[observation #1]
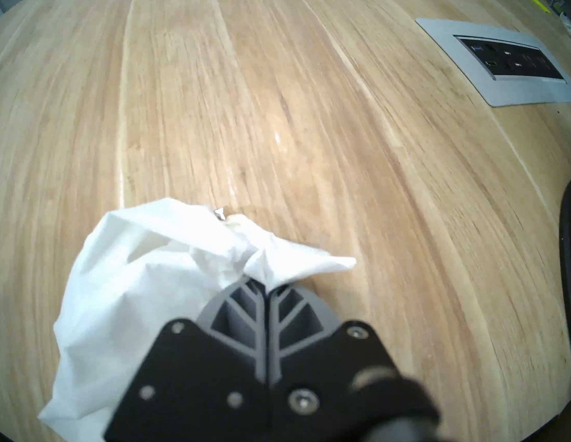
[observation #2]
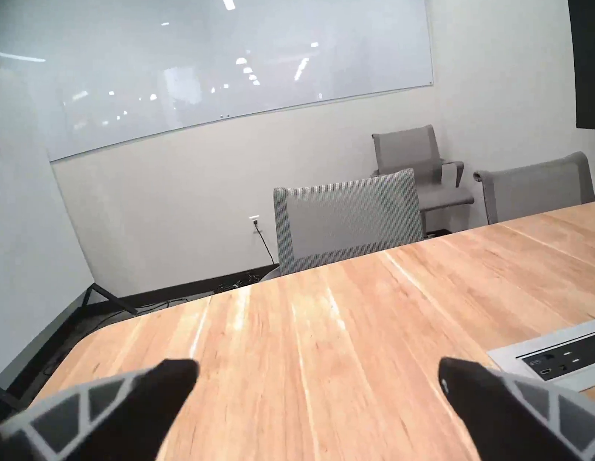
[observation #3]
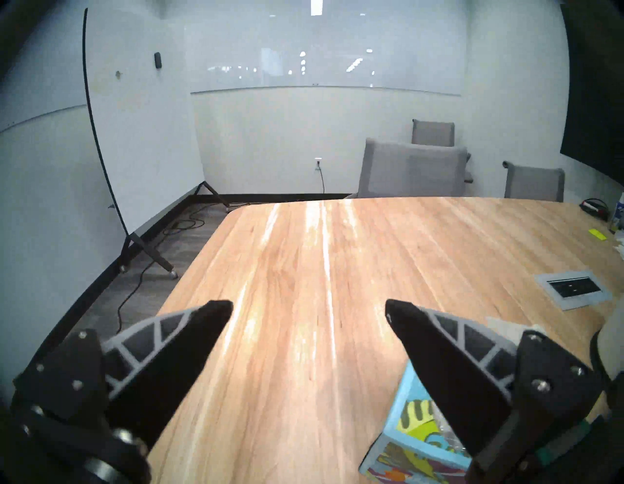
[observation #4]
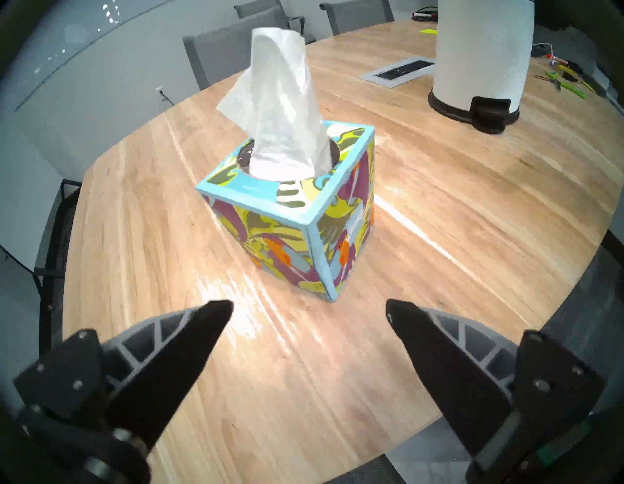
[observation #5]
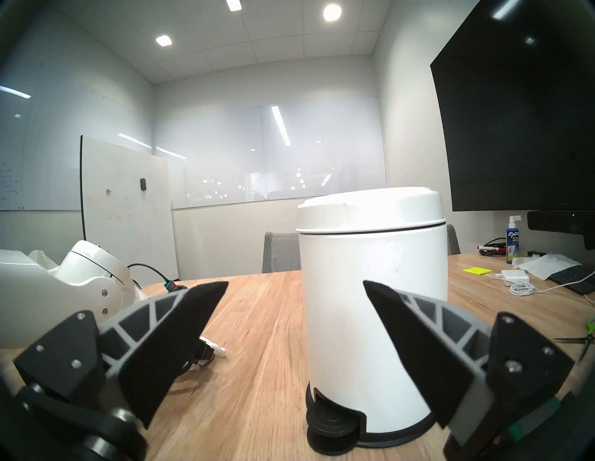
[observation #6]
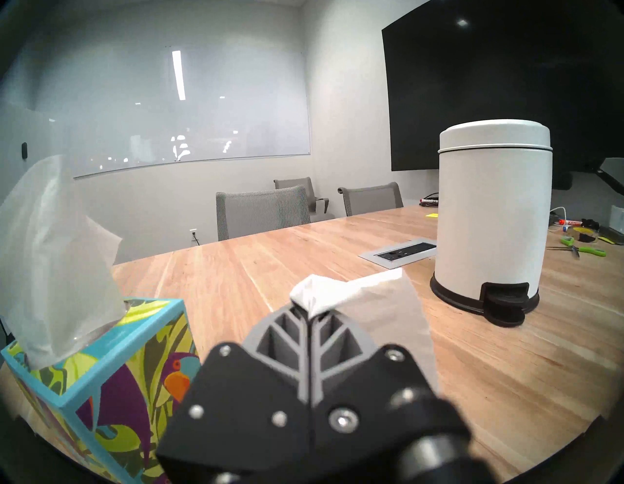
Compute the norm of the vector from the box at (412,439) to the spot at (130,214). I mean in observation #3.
Somewhere around 1894 mm.
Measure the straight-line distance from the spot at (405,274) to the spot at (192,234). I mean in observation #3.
2155 mm
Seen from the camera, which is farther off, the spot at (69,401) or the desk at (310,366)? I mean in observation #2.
The desk at (310,366) is deeper.
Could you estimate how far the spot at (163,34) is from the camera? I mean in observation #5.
1990 mm.
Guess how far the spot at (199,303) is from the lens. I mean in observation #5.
I'd estimate 88 mm.
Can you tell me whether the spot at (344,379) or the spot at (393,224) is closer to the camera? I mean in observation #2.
It looks like the spot at (344,379) is nearer.
